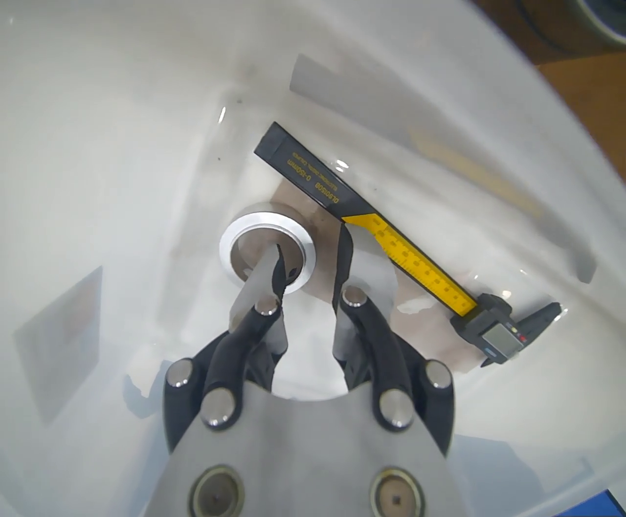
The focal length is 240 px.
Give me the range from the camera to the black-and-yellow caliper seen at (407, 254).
Its depth is about 128 millimetres.

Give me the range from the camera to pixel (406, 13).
Its depth is about 85 millimetres.

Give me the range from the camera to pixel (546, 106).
Its depth is about 105 millimetres.

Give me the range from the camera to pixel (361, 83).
Its depth is about 96 millimetres.

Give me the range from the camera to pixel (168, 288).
Its depth is about 137 millimetres.

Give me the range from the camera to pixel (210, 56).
Its depth is about 88 millimetres.

